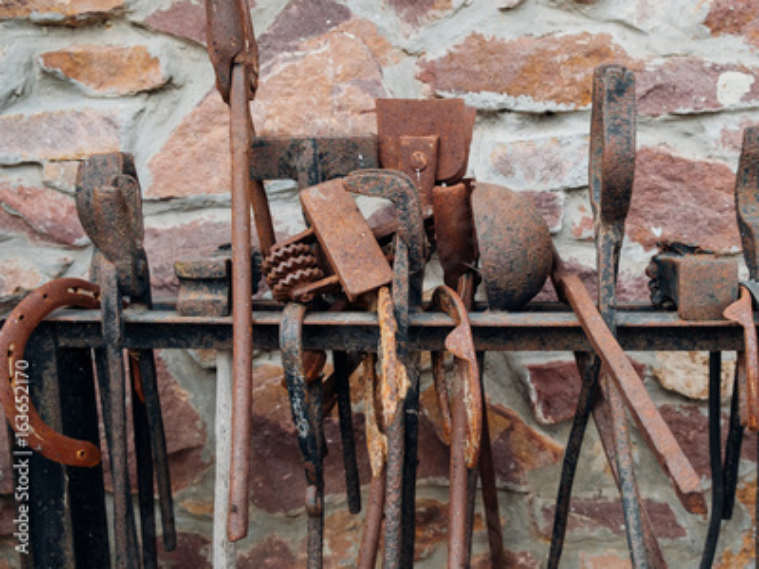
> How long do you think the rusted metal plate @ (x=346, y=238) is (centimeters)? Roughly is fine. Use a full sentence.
The maximum extent of the rusted metal plate @ (x=346, y=238) is roughly 10 cm.
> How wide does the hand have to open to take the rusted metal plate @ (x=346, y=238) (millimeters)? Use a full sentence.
To fit around the rusted metal plate @ (x=346, y=238), the fingers should spread 44 mm.
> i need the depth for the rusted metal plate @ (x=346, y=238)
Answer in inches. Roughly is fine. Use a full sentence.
The rusted metal plate @ (x=346, y=238) has a depth from the camera of 39 in.
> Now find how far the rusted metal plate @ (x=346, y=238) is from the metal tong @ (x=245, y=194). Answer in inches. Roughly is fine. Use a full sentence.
The rusted metal plate @ (x=346, y=238) lies at a distance from the metal tong @ (x=245, y=194) of about 4 in.
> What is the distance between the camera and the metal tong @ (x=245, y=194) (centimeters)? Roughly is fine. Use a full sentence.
The z-distance from the camera to the metal tong @ (x=245, y=194) is 100 cm.
